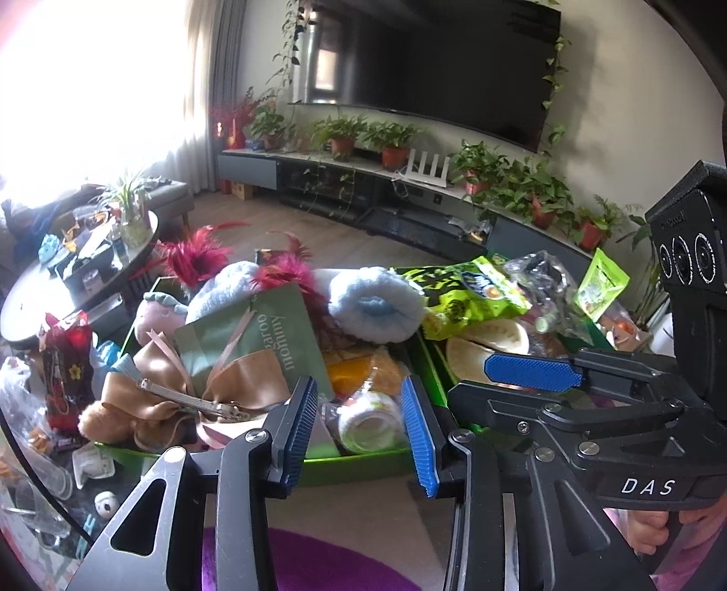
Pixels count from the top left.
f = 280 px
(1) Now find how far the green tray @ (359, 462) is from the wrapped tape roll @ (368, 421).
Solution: 27 mm
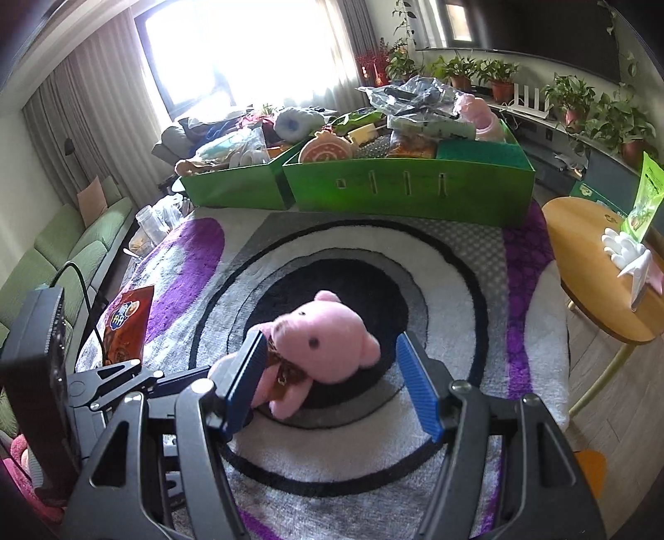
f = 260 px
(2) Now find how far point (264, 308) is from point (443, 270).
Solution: 160 mm
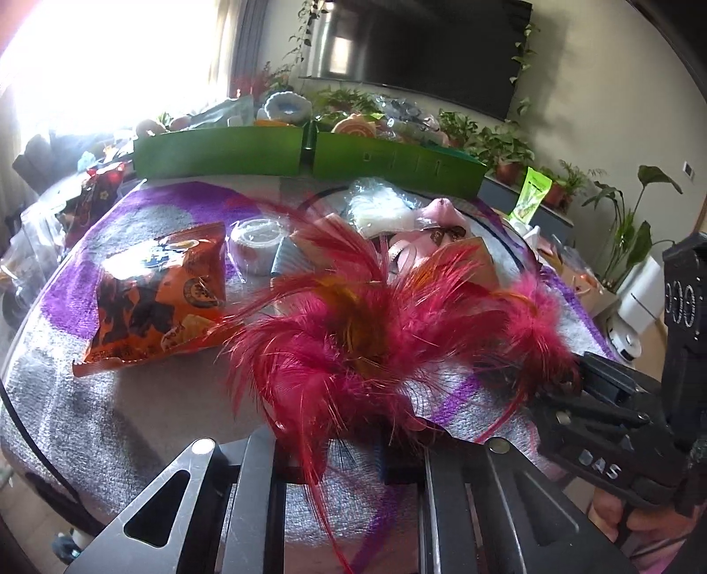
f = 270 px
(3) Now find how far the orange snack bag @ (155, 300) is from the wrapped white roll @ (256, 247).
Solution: 77 mm
